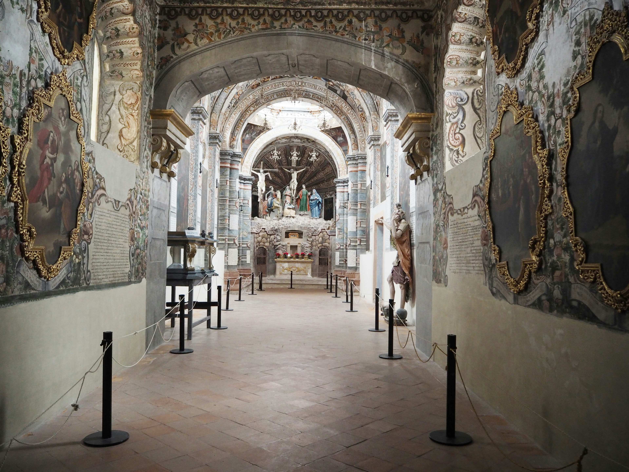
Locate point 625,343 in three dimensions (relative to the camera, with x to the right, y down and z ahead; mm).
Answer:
(1865, 643, 2889)

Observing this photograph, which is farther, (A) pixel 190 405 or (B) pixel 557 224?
(A) pixel 190 405

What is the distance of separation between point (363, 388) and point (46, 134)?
435 cm

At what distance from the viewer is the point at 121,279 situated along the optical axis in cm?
646

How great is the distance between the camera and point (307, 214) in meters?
32.5

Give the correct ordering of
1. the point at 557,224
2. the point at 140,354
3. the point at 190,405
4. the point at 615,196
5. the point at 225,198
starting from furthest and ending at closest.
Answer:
the point at 225,198, the point at 140,354, the point at 190,405, the point at 557,224, the point at 615,196

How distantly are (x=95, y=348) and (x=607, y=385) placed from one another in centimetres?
508

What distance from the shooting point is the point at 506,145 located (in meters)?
4.74

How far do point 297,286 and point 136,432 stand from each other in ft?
63.3

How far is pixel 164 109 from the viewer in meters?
7.72

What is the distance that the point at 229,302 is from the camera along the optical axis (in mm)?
15219

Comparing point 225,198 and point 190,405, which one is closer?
point 190,405

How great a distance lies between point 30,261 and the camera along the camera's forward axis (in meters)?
4.21

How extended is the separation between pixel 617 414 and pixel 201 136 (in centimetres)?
1464

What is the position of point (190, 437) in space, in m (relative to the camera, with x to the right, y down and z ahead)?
(-1.07, 1.73, 4.16)

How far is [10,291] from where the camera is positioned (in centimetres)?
390

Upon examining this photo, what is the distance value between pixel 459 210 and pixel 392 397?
8.22 feet

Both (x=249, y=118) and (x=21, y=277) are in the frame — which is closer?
(x=21, y=277)

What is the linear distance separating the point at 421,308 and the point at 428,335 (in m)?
0.54

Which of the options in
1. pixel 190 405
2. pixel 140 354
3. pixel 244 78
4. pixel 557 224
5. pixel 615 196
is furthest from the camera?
pixel 244 78

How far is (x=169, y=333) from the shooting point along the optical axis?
30.9ft

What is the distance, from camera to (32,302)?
13.9 ft

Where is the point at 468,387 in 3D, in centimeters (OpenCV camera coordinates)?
(184, 181, 575)
